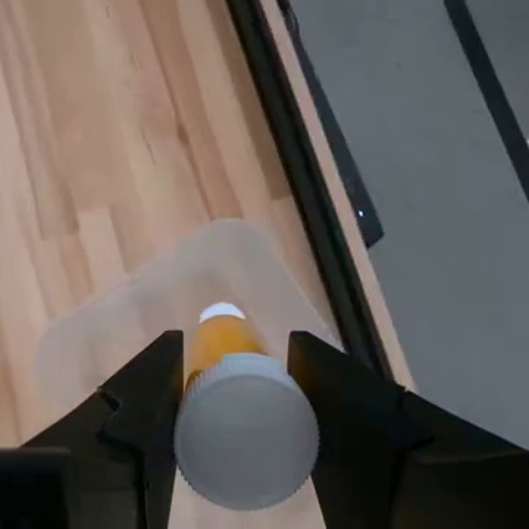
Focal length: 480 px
Before I do anything, I need to know how wide the white cap at <247, 420> is.
(A) 5.1 cm (B) 2.5 cm
B
Work out how far the white cap at <247, 420> is from the camera's viewpoint.
(A) 17.1 cm (B) 8.4 cm
B
